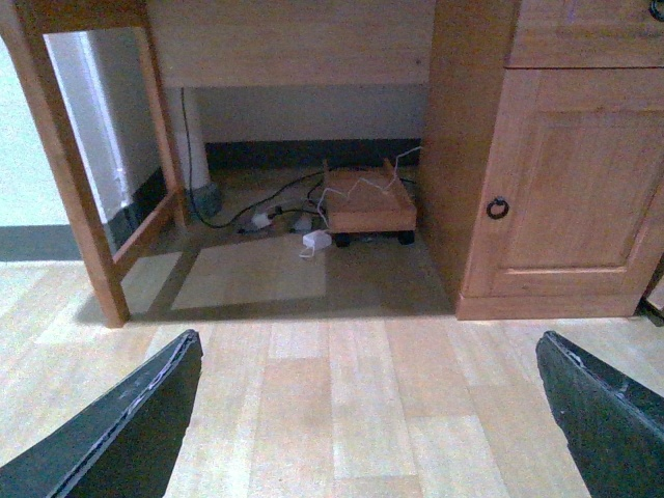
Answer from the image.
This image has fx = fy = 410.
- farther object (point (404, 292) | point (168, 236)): point (168, 236)
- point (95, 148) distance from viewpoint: 100 cm
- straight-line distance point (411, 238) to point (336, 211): 24 cm
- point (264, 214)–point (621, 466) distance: 133 cm
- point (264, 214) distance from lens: 137 cm
